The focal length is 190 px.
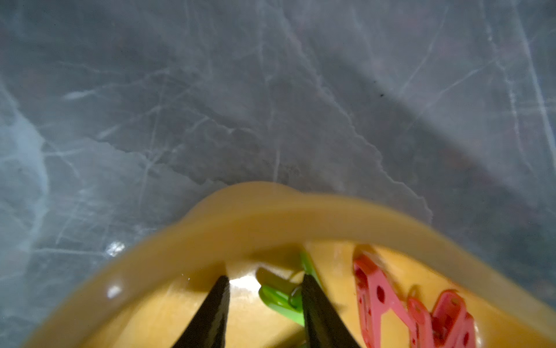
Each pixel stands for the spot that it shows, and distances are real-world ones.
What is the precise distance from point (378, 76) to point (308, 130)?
0.144ft

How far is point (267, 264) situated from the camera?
0.096 metres

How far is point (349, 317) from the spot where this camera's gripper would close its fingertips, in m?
0.058

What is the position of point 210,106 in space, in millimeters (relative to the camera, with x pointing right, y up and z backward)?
(-26, 28, -86)

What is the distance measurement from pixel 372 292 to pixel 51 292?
15.3cm

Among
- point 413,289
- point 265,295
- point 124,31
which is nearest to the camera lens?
point 124,31

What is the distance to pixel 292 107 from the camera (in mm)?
92

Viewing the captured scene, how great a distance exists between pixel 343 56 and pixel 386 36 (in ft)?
0.079

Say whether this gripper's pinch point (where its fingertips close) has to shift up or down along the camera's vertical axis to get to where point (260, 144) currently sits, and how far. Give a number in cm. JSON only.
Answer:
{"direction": "up", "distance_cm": 6.4}

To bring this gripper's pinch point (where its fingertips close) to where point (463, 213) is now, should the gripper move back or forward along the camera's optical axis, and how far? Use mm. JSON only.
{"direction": "forward", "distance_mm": 29}

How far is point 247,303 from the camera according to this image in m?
0.100

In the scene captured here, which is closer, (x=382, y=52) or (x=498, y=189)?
(x=382, y=52)

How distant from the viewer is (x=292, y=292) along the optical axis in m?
0.097

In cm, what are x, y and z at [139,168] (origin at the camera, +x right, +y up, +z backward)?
(-5.7, 0.3, -8.5)

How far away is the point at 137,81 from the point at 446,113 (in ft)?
0.508

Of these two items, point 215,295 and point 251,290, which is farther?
point 251,290

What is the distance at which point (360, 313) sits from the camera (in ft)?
0.365

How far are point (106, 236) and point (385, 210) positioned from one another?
143 mm

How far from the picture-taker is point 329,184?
103 millimetres

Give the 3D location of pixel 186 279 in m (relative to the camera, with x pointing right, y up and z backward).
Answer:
(-0.038, -0.045, -0.089)

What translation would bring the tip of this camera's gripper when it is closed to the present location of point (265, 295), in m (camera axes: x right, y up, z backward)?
(-0.002, -0.005, 0.000)

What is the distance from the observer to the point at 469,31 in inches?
3.99

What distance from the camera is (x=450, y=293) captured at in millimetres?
119

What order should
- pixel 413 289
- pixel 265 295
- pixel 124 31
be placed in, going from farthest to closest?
pixel 413 289 > pixel 265 295 > pixel 124 31

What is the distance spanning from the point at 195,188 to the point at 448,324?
0.542ft

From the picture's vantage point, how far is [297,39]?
87mm

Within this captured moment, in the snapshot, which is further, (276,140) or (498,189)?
(498,189)
